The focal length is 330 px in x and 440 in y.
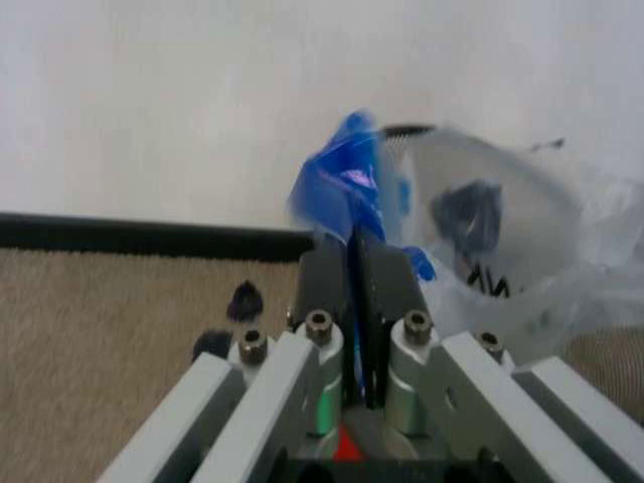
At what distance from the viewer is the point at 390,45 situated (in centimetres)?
38.2

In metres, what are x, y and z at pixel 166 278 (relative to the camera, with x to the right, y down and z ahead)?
(-0.233, 0.039, 0.500)

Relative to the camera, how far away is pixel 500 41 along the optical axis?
39.3 cm

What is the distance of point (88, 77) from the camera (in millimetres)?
368

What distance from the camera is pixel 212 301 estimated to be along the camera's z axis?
1.610 ft

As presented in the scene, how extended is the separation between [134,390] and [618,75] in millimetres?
698

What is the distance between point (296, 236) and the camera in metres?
0.52

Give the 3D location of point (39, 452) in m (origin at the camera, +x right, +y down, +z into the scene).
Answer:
(-0.300, 0.168, 0.351)

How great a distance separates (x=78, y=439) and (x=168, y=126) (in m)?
0.29

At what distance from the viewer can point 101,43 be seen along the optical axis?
35.1 cm

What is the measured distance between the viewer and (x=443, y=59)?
39.7 centimetres

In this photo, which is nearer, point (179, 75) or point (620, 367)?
point (179, 75)

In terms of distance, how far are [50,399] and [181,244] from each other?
8.27 inches

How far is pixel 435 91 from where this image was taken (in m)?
0.42

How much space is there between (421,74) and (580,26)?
19.4 cm

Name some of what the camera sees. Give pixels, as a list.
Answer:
- blue handle [342,185]

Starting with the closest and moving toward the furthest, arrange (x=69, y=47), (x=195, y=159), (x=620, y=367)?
(x=69, y=47), (x=195, y=159), (x=620, y=367)

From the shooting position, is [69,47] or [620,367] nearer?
[69,47]
